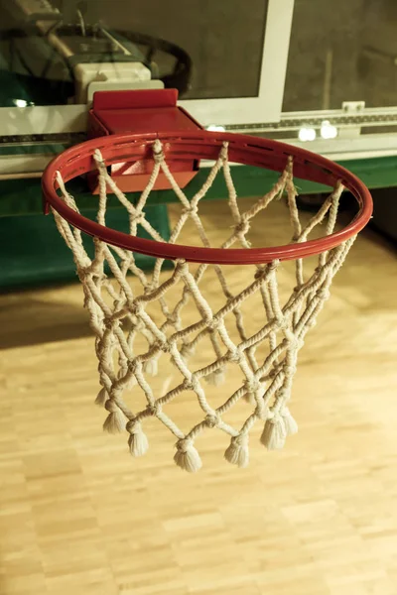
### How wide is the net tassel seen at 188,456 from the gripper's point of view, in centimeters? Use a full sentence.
A gripper closing on the net tassel seen at 188,456 needs an opening of about 3.3 cm.

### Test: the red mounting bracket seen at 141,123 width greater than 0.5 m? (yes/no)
no

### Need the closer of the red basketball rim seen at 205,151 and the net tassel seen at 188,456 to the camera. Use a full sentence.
Of the red basketball rim seen at 205,151 and the net tassel seen at 188,456, the one in front from the camera's view is the net tassel.

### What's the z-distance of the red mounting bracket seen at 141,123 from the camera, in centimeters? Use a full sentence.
The camera sees the red mounting bracket seen at 141,123 at a depth of 170.1 cm.

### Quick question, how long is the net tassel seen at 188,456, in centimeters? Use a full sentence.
Lengthwise, the net tassel seen at 188,456 comes in at around 4.8 cm.

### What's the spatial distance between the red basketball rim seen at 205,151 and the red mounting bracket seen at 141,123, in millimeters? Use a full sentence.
Taking depth into account, the red basketball rim seen at 205,151 and the red mounting bracket seen at 141,123 are 119 mm apart.

